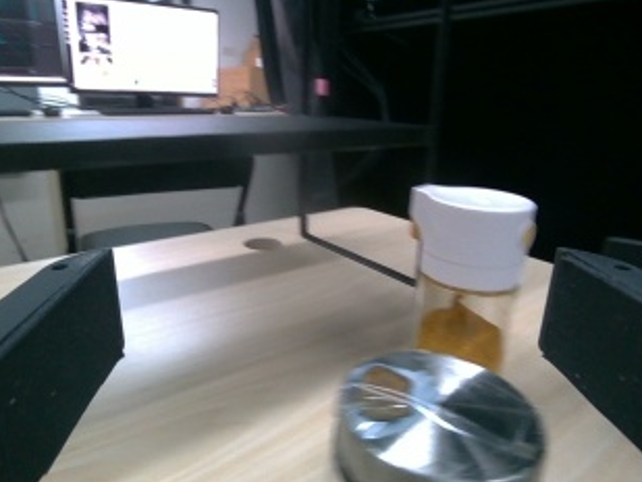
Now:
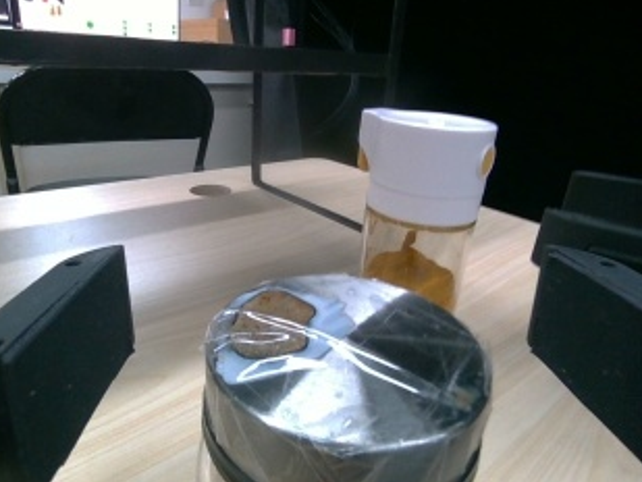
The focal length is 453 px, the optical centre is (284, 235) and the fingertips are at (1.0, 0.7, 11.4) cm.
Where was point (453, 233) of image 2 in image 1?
[500, 297]
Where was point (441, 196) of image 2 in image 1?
[487, 266]
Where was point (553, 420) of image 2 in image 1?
[603, 469]
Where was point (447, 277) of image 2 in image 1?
[495, 332]
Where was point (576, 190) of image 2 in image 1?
[611, 252]
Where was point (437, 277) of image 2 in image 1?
[485, 333]
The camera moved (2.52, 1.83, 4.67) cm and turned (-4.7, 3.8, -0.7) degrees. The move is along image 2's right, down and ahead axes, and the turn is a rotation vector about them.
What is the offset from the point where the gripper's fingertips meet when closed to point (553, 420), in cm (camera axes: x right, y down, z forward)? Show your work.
Same point in image 1: (603, 469)
Lens distortion: small
With the camera's turn undone = (603, 469) rotated by (4.7, -3.8, 0.7) degrees = (547, 419)
Shift in x = 547 − 553 = -6 px, too small to triangulate
Estimated depth ≈ 25.5 cm
Right of the camera ≈ 15.3 cm
Down from the camera ≈ 10.5 cm
Offset = (right, down, depth) − fingertips = (15.3, 10.5, 25.5) − (1.0, 0.7, 11.4) = (14.3, 9.8, 14.1) cm
Would closing now pinch that exact spot? no
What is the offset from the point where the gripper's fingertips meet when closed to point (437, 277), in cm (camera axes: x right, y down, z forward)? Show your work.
Same point in image 1: (485, 333)
Lens distortion: small
With the camera's turn undone = (485, 333) rotated by (4.7, -3.8, 0.7) degrees = (447, 295)
Shift in y = 295 − 277 = 18 px
Pixels from centre = 295 − 235 = 60 px
Depth = (focal length × move down − pixels from centre × move ahead) / shift = (453 × 1.83 − 60 × 4.67) / 18 = (828.99 − 280.2) / 18 = 548.79 / 18 = 30.5 cm
Right of the camera = (x − centre x) × depth / focal length = (437 − 284) × 30.5 / 453 = 10.3 cm
Down from the camera = (y − centre y) × depth / focal length = (277 − 235) × 30.5 / 453 = 2.8 cm
Offset = (right, down, depth) − fingertips = (10.3, 2.8, 30.5) − (1.0, 0.7, 11.4) = (9.3, 2.1, 19.1) cm
Would closing now pinch that exact spot? no
